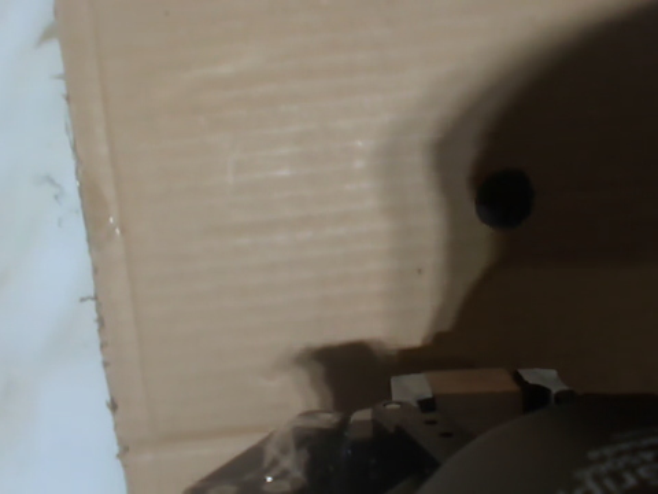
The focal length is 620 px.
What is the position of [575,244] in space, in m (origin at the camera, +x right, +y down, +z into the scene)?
(0.067, -0.001, 0.166)

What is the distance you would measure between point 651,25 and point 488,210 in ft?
0.21

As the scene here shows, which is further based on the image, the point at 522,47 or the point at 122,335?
the point at 122,335

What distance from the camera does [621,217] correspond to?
0.538ft

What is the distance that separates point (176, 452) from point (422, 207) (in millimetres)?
100

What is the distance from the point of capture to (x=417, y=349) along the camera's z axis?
17.3cm

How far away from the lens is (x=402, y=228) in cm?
17.0

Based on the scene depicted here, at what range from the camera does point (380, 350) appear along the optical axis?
0.17 m

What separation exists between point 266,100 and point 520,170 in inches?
2.81

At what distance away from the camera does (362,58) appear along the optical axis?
0.546 ft

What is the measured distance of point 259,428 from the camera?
0.591ft

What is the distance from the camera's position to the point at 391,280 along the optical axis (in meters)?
0.17

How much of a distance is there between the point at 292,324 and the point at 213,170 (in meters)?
0.05

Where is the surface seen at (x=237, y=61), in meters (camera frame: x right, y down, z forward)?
(-0.024, -0.050, 0.170)

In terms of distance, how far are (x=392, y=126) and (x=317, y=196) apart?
0.03 m

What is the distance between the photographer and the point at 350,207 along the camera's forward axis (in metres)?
0.17

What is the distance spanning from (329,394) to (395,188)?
61 millimetres

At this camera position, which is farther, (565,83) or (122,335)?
(122,335)

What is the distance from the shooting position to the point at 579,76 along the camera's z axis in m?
0.16

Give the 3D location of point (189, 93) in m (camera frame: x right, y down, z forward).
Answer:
(-0.038, -0.042, 0.172)
